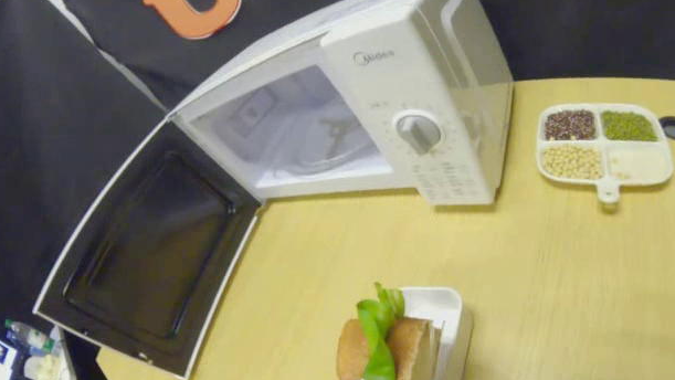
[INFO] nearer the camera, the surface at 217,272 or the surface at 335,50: surface at 335,50
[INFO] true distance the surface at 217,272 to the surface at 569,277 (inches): 18.2
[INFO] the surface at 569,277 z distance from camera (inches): 9.6
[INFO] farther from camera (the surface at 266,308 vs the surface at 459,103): surface at 266,308
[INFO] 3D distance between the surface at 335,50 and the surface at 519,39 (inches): 16.0
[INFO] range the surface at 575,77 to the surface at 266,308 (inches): 25.1
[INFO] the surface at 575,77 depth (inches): 18.9
